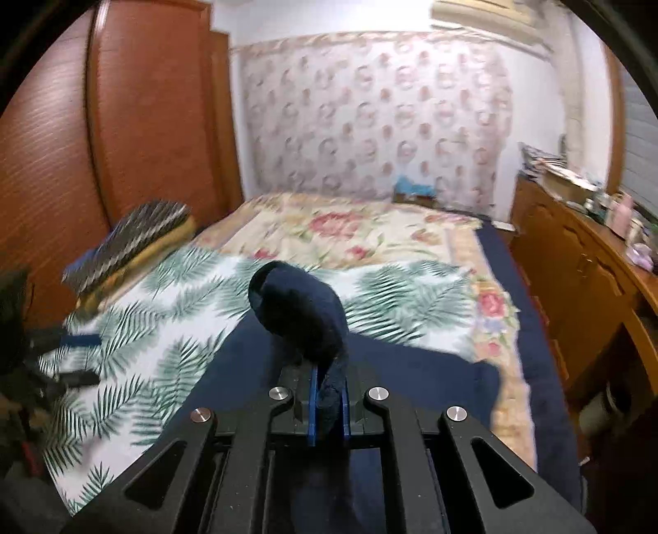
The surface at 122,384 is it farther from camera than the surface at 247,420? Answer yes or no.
yes

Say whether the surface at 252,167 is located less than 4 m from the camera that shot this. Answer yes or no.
yes

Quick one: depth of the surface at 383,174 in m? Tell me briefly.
1.906 m, roughly.

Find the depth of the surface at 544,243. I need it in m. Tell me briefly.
Estimated at 1.147 m.

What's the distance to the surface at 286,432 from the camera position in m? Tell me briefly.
0.064 m or so.

